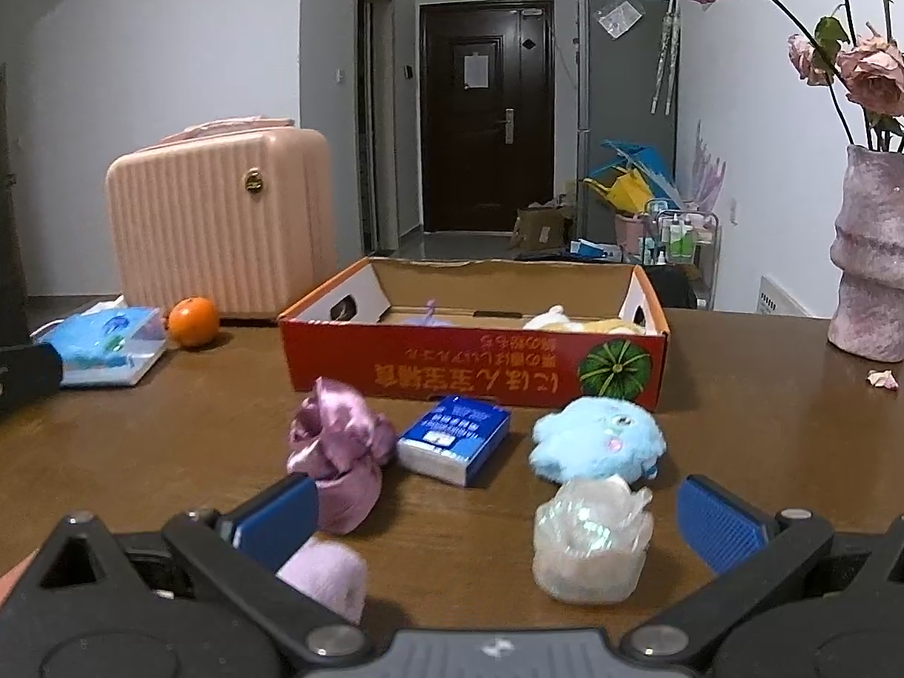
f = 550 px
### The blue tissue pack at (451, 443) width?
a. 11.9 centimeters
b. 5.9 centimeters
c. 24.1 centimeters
b.

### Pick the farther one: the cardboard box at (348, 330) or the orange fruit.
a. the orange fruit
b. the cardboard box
a.

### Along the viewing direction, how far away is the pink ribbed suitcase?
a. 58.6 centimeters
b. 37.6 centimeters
a.

